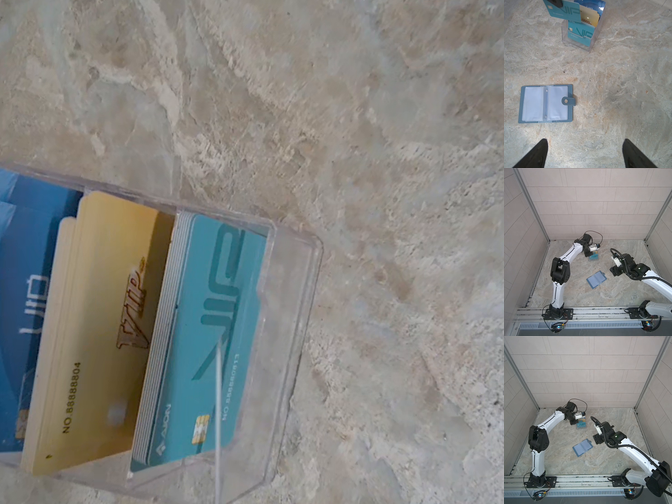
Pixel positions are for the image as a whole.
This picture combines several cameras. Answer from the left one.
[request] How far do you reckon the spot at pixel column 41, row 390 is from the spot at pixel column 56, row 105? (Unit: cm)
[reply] 13.9 centimetres
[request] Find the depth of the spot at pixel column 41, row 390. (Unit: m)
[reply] 0.149 metres
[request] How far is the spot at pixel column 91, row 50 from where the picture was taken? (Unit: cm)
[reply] 22.9 centimetres
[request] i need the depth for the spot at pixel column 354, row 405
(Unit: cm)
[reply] 20.1 centimetres
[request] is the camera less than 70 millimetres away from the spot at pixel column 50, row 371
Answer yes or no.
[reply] no
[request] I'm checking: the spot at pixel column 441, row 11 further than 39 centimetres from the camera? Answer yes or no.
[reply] no
